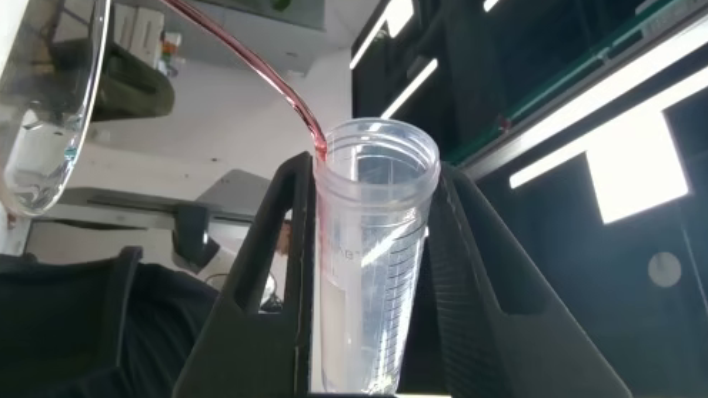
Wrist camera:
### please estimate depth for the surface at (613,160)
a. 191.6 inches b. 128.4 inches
b

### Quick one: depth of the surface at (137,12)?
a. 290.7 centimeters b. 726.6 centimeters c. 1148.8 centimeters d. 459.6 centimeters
a

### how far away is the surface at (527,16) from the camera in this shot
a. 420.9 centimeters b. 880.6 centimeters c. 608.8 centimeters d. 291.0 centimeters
a

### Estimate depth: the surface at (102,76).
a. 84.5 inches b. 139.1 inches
a

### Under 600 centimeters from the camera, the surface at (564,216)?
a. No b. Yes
b

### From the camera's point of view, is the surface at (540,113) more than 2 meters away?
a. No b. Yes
b

